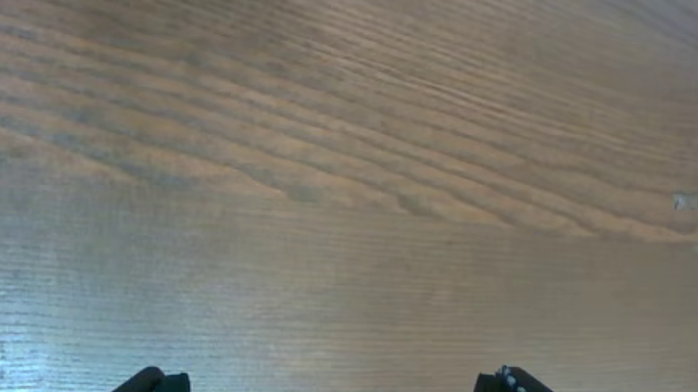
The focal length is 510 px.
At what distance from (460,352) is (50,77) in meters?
0.32

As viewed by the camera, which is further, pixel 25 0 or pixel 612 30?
pixel 612 30

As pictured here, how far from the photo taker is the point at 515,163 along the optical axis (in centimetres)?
39.7

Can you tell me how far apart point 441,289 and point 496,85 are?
0.515 feet

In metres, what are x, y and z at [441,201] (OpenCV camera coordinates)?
(0.066, 0.004, 0.366)

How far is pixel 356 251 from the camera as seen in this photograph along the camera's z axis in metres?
0.34

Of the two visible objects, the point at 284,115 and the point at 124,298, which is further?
the point at 284,115

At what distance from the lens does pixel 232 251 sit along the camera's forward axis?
0.982ft

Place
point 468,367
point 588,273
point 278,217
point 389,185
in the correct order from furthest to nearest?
point 588,273 > point 468,367 > point 389,185 > point 278,217

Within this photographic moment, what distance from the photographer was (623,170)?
454 millimetres

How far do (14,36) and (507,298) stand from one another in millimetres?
361

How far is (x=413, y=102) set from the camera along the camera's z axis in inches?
13.94

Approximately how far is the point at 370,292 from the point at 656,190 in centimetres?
31.0

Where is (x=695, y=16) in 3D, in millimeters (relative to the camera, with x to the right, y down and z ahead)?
(328, -170, 495)

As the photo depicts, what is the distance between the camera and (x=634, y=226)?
46.4cm

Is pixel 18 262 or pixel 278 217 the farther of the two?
pixel 278 217

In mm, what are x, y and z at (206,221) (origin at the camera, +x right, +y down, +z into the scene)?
(-83, 15, 292)

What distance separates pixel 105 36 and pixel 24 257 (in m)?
0.12

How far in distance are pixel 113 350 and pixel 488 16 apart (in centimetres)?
33.5

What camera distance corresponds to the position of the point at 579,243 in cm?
43.2

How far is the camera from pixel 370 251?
1.119ft

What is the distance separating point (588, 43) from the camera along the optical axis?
430mm

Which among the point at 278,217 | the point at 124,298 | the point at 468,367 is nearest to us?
the point at 124,298
